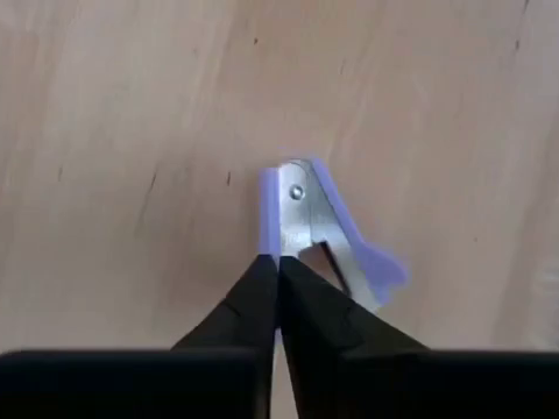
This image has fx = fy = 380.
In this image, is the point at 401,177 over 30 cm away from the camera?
no

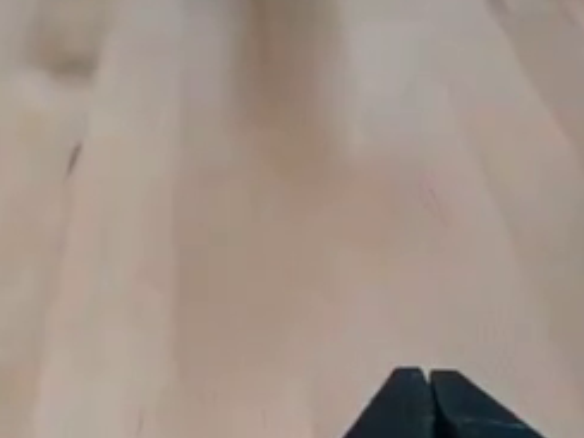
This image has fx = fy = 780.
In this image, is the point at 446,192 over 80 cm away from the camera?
no

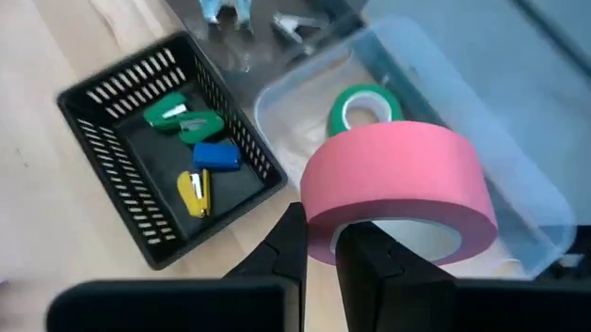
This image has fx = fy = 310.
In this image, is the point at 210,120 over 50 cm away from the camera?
no

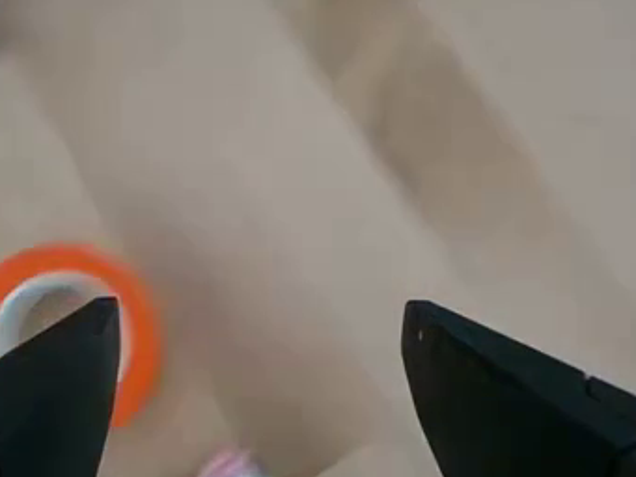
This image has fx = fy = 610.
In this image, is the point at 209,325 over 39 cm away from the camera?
no

